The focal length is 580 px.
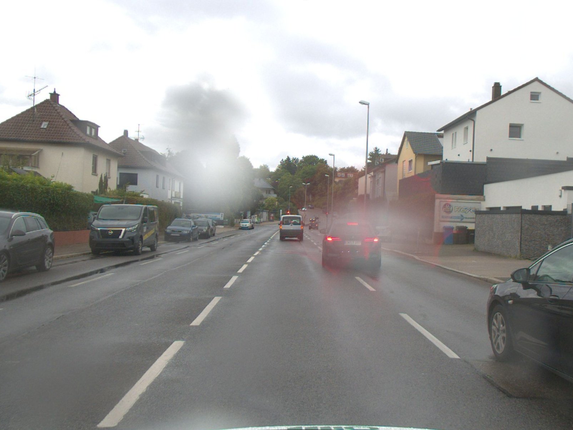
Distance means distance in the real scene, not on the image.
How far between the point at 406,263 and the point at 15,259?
13229 millimetres

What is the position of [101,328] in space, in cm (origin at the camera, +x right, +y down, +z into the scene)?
(-255, 149, 807)

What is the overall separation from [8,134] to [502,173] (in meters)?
36.4

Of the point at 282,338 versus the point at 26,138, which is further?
the point at 26,138

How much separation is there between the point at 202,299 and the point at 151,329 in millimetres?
3063

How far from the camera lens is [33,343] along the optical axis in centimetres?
717

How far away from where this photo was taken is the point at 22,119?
153 ft

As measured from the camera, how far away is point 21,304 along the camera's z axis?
10185mm

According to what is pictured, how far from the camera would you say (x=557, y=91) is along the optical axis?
42.7m

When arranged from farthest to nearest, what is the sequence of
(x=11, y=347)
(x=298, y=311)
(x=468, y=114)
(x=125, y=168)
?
(x=125, y=168) → (x=468, y=114) → (x=298, y=311) → (x=11, y=347)

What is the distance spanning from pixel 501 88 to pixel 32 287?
142ft

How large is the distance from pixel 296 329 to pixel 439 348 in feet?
6.63

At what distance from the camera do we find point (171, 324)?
8411 mm

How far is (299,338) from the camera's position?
24.4ft

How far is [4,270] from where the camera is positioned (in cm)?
1307

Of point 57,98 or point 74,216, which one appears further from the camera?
point 57,98

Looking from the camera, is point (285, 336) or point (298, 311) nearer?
point (285, 336)

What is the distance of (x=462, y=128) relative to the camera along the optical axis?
1837 inches

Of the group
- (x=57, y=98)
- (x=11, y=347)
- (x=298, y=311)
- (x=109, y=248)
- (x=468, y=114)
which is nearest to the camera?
(x=11, y=347)

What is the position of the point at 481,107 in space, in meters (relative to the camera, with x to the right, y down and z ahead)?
(14.60, -7.68, 42.95)

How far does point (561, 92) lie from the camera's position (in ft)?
141

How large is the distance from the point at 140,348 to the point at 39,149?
42.4 meters

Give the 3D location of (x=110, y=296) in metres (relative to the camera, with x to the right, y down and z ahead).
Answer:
(-3.43, 1.52, 11.37)
